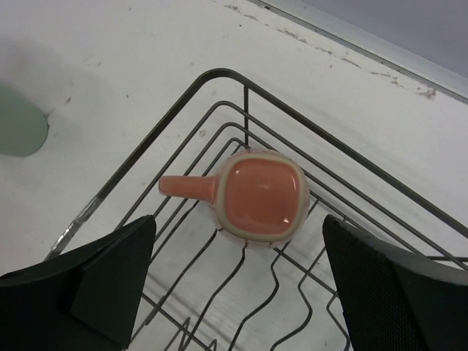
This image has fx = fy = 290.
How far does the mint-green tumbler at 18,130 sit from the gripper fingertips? Approximately 26.5 cm
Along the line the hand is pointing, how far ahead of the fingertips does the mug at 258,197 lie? Approximately 1.5 cm
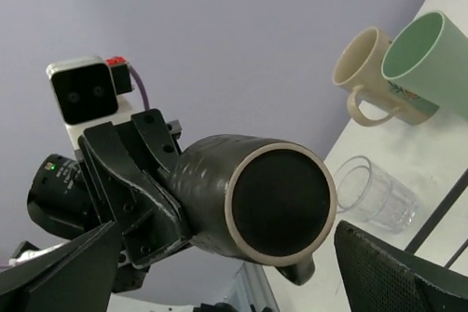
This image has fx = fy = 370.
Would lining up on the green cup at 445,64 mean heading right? Yes
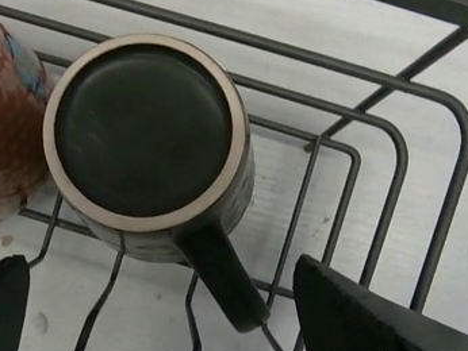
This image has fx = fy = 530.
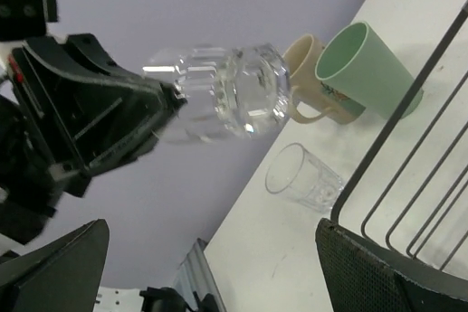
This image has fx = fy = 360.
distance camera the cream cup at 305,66 Approximately 51.2 cm
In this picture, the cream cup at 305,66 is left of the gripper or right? Right
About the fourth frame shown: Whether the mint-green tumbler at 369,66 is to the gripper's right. Yes
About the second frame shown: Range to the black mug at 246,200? Approximately 14.1 cm
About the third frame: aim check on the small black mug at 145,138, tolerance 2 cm No
